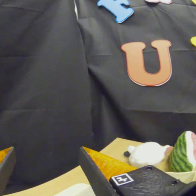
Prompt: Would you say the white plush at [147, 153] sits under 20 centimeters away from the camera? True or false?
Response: false

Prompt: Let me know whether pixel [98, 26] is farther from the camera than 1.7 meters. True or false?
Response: false

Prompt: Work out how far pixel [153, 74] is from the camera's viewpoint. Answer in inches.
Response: 29.2 inches

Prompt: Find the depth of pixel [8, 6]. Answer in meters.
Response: 0.439 meters

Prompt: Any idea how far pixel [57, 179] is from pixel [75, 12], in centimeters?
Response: 128.2 centimeters

